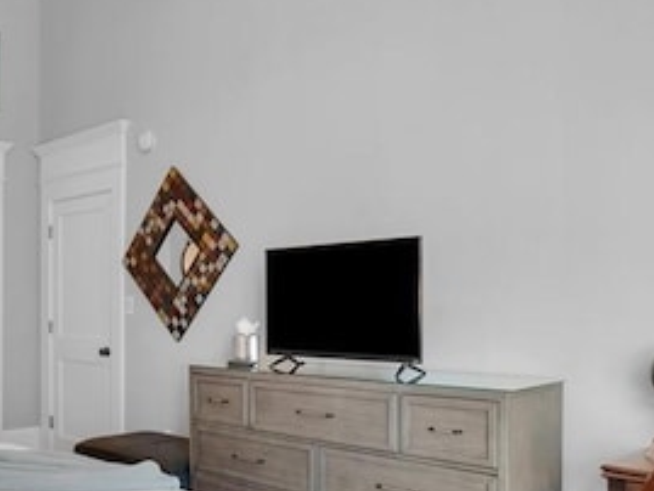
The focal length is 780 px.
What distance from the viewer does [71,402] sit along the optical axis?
5.19 meters

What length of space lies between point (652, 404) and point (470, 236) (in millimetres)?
930

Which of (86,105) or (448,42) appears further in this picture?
(86,105)

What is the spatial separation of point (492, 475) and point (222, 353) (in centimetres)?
192

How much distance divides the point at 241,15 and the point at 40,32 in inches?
84.7

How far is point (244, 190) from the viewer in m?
4.26

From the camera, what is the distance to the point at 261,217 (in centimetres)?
416

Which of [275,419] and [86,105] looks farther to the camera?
[86,105]

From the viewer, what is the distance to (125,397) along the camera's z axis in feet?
15.8

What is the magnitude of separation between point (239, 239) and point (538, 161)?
5.41 feet

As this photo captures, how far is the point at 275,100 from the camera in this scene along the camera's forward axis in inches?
163

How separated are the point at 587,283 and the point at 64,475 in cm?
203

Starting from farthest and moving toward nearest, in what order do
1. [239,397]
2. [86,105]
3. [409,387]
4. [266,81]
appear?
[86,105], [266,81], [239,397], [409,387]

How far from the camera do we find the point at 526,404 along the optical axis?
286 centimetres

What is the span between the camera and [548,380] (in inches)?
123

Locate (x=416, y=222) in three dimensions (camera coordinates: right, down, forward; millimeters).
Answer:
(373, -95, 3580)

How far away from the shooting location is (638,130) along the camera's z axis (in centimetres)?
306

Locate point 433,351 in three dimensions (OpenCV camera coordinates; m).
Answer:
(0.44, 0.46, 3.49)

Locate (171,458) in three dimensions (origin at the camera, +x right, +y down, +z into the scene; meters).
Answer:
(-0.79, 1.07, 3.81)

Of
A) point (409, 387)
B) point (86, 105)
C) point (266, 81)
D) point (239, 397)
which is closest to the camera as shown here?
point (409, 387)

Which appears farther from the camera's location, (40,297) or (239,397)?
(40,297)

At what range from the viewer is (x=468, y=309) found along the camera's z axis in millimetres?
3412

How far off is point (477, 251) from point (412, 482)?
39.7 inches
